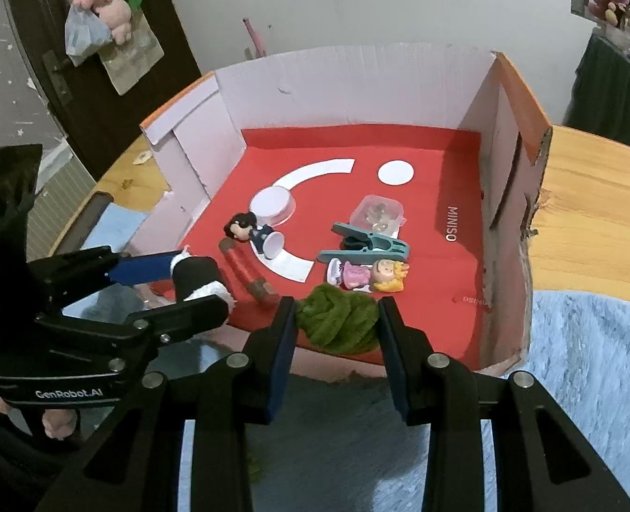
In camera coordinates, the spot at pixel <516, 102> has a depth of 4.7 inches.
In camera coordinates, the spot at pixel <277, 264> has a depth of 8.6 inches.
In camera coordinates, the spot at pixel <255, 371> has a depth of 3.1 inches.
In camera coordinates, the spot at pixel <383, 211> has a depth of 8.1 inches.
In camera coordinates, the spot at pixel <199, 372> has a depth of 7.3 inches.
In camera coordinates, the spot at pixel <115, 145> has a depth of 38.8 inches.
